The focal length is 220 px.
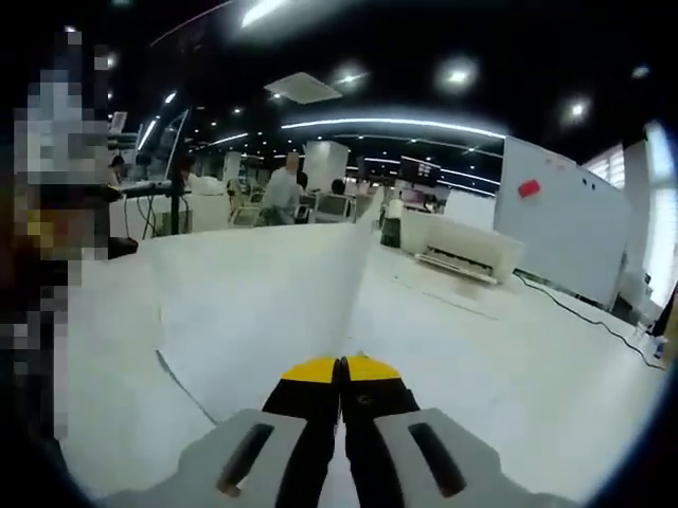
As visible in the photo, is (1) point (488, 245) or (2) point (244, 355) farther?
(1) point (488, 245)

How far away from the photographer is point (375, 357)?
0.217 metres

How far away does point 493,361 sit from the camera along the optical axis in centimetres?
21.5

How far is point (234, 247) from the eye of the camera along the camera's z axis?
1.592ft

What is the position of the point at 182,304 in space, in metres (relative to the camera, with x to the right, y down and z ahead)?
(-0.201, 0.060, 0.230)

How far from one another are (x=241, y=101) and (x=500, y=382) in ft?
15.698

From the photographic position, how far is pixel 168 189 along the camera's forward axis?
55.5 cm

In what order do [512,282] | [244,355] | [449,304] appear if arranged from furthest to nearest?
[512,282], [449,304], [244,355]

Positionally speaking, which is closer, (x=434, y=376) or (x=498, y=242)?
(x=434, y=376)

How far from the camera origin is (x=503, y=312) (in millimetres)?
362

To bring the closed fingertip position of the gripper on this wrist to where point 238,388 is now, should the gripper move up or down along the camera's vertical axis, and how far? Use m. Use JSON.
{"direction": "down", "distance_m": 0.051}

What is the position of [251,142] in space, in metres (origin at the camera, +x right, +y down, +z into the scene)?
(-2.150, -2.812, 4.626)

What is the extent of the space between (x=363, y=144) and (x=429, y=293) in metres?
5.681

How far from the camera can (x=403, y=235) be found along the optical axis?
71.8 cm

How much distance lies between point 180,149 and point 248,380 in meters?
0.727

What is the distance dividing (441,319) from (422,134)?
202.70 inches

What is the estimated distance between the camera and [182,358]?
0.154 m

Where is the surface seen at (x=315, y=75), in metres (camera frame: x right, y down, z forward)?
(-0.326, -2.405, 2.214)

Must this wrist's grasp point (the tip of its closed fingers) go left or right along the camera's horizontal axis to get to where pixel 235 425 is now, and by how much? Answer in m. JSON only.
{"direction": "left", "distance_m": 0.041}

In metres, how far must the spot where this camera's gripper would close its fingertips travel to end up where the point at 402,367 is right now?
0.111

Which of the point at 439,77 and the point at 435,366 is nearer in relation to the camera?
the point at 435,366

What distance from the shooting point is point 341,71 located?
2.314 meters

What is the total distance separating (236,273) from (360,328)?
228mm

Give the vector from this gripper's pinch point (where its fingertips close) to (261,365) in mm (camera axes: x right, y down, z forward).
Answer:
(-83, 43, 50)

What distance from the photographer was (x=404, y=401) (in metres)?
0.060

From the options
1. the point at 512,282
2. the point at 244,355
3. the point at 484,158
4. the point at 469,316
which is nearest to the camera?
the point at 244,355

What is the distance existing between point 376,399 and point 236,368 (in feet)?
0.506
